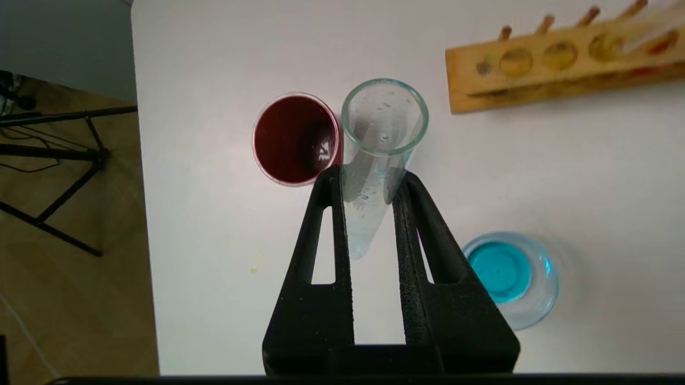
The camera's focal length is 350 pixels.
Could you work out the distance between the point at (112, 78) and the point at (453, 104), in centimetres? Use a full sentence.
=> The point at (453, 104) lies at a distance from the point at (112, 78) of about 80.1 centimetres.
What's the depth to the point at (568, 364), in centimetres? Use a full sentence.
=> The z-distance from the camera to the point at (568, 364) is 32.8 centimetres.
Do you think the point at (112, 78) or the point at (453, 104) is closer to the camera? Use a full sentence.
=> When the point at (112, 78) and the point at (453, 104) are compared by distance to the camera, the closer is the point at (453, 104).
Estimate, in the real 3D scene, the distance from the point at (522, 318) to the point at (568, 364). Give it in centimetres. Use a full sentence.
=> The 3D distance between the point at (522, 318) and the point at (568, 364) comes to 5.7 centimetres.
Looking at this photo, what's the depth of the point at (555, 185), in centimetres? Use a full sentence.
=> The camera sees the point at (555, 185) at a depth of 33.2 centimetres.
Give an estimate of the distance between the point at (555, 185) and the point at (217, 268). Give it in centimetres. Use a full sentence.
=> In the real scene, the point at (555, 185) and the point at (217, 268) are separated by 38.7 centimetres, point to point.
